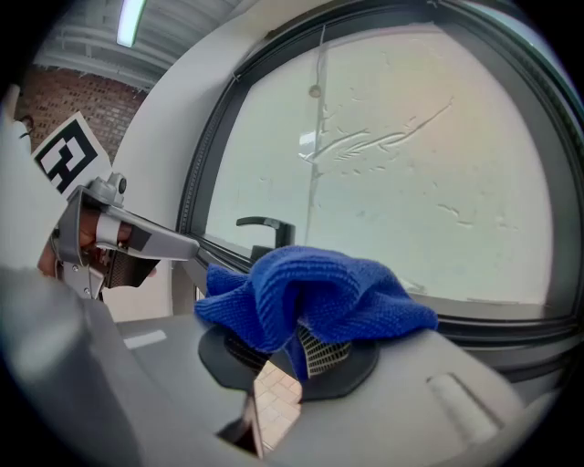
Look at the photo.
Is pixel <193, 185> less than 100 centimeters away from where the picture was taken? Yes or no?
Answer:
Yes.
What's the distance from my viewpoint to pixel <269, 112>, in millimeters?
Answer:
Pixel <269, 112> sits about 327 millimeters away.
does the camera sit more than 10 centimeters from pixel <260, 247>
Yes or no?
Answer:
Yes.
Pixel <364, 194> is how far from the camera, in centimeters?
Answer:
About 17.0 centimeters.
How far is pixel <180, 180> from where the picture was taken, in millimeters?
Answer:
It's roughly 420 millimeters from the lens.
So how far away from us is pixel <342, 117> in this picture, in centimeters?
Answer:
19.7 centimeters from the camera.
